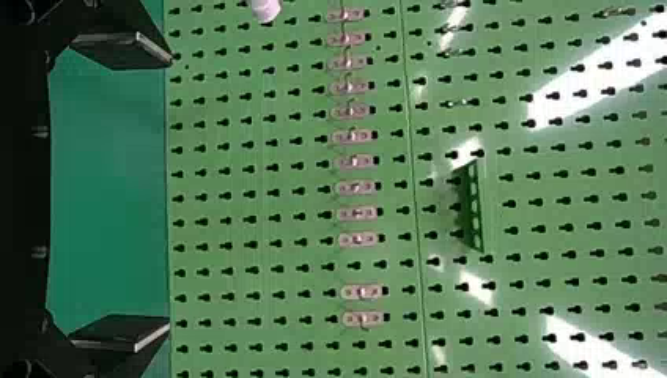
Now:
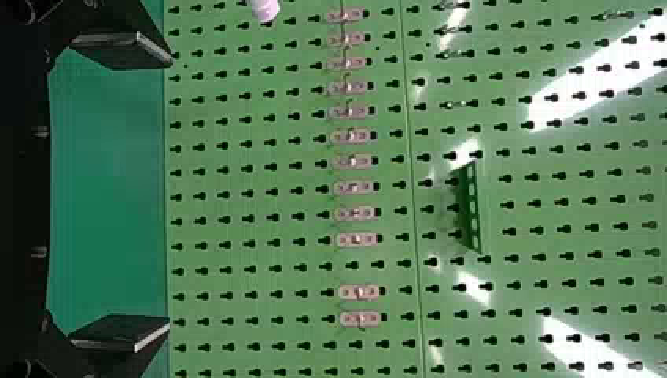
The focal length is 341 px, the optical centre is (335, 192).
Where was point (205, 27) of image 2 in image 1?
[205, 28]
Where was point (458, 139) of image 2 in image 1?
[459, 138]
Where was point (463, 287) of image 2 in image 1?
[466, 286]
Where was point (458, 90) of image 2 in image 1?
[459, 89]
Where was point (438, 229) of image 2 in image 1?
[439, 228]
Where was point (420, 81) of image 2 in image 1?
[421, 80]
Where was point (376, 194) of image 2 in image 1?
[378, 194]
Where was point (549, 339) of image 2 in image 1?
[553, 338]
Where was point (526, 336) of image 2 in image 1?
[529, 335]
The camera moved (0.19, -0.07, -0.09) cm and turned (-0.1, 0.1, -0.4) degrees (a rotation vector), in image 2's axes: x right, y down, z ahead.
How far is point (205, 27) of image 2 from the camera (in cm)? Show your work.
Match in image 1: (205, 28)
Lens distortion: small
With the camera's turn undone = (205, 28) rotated by (0.1, -0.1, 0.4) degrees = (205, 26)
Shift in y = 26 - 27 = -1 px, too small to triangulate
Depth ~ 71.1 cm
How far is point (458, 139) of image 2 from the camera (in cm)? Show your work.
Match in image 1: (459, 138)
Lens distortion: small
With the camera's turn undone = (459, 138) rotated by (0.1, -0.1, 0.4) degrees = (459, 138)
Shift in x = 459 - 458 = 1 px, too small to triangulate
Depth ~ 65.5 cm
